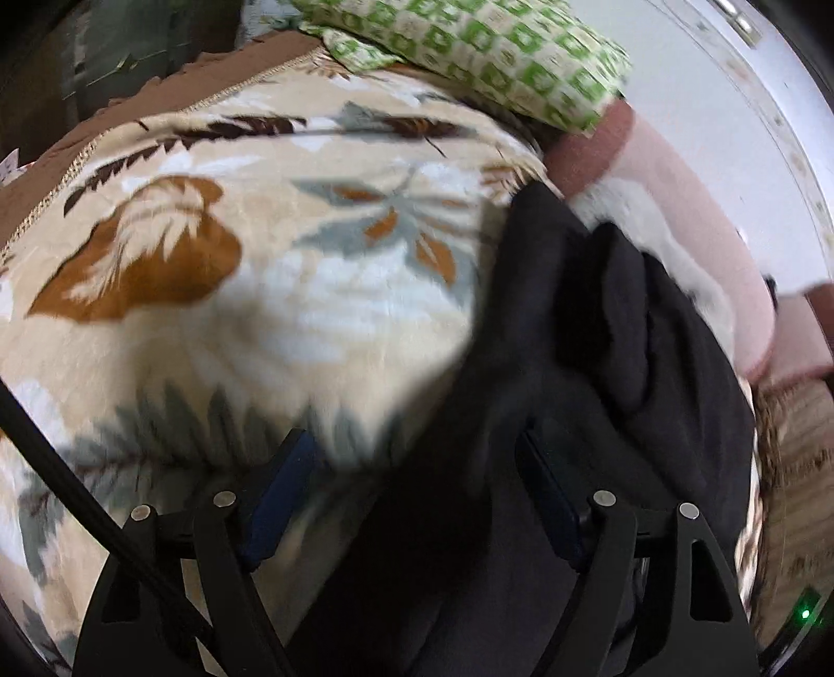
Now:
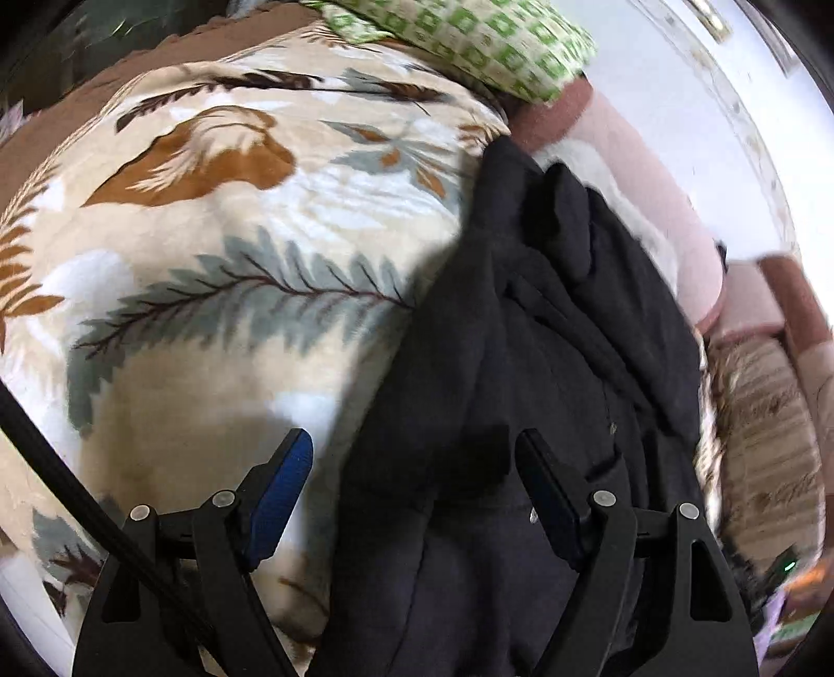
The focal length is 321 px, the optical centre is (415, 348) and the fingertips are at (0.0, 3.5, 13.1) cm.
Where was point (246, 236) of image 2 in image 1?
[157, 390]
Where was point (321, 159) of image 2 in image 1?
[279, 243]
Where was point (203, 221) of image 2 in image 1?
[120, 357]
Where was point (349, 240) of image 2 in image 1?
[296, 383]
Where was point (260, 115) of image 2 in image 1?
[203, 187]
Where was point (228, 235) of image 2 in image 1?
[139, 383]
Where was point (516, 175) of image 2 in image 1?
[551, 241]
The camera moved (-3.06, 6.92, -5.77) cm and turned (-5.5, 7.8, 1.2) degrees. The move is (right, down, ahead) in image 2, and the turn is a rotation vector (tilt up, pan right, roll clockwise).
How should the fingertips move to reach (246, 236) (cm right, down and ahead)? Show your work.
Match in image 1: (157, 390)
Lens distortion: too large to triangulate
Depth ~ 14.3 cm
Right of the camera ~ -8.8 cm
Down from the camera ~ -5.8 cm
Offset = (right, down, depth) - fingertips = (-8.8, -5.8, 14.3) - (0.0, 3.5, 13.1) = (-8.8, -9.3, 1.2) cm
Would the fingertips close on that exact spot? no
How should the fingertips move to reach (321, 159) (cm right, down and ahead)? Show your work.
Match in image 1: (279, 243)
Lens distortion: large, but it mostly cancels out here
Corrected for the turn = (279, 243) rotated by (5.5, -7.8, -1.2) degrees = (214, 202)
Shift in x = 214 - 321 = -107 px
Pixels from centre = 214 - 415 = -201 px
Depth = (focal length * move right - pixels from centre * move ahead) / shift = (321 * (-3.06) - (-201) * (-5.77)) / (-107) = (-982.26 - 1159.77) / (-107) = -2142.03 / (-107) = 20.0 cm
Right of the camera ~ -6.9 cm
Down from the camera ~ -13.9 cm
Offset = (right, down, depth) - fingertips = (-6.9, -13.9, 20.0) - (0.0, 3.5, 13.1) = (-6.9, -17.4, 6.9) cm
Would the fingertips close on that exact spot? no
